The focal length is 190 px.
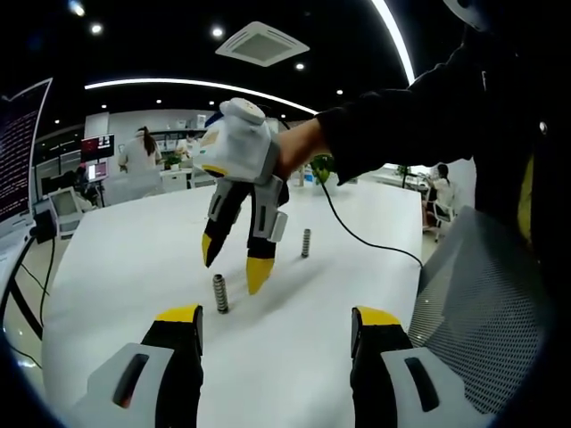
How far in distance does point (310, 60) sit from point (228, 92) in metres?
2.84

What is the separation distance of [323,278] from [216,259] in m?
0.21

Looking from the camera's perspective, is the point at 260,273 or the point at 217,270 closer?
the point at 260,273

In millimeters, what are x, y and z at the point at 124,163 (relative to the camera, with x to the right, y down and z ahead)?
(-2003, -744, 1714)

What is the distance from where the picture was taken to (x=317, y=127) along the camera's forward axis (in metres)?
0.22

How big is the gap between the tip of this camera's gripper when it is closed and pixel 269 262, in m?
0.10

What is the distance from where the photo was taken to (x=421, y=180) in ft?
8.62

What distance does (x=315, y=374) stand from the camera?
0.468 feet

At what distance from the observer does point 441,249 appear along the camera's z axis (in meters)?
0.28

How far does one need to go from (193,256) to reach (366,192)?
1.16m

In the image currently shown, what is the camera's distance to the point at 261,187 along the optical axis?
0.20 meters

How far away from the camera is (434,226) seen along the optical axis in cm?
256.1

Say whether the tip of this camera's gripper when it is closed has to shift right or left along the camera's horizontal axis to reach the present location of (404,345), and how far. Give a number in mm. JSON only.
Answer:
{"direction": "right", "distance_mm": 51}

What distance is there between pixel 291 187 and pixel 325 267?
874mm

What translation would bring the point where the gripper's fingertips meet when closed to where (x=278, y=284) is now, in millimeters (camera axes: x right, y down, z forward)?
(-7, 42, 174)

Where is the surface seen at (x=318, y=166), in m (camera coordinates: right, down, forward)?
(0.186, -0.280, 0.913)

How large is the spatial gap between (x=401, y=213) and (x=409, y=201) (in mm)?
476

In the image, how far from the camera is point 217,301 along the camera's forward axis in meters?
0.22

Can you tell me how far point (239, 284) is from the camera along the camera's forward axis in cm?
28.3

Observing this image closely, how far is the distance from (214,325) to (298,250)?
246 millimetres

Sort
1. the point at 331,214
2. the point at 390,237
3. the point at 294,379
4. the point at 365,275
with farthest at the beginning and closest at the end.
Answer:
1. the point at 331,214
2. the point at 390,237
3. the point at 365,275
4. the point at 294,379

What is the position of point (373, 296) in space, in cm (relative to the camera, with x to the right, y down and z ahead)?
(14.5, 11.8, 25.6)

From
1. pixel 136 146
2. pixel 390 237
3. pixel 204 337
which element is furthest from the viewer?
pixel 136 146

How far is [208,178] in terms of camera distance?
301.8 centimetres

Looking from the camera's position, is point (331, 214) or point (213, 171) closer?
point (213, 171)

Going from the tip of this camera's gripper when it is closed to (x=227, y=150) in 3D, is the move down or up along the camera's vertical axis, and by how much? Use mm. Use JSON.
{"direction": "up", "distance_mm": 121}

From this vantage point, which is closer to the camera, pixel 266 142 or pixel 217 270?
pixel 266 142
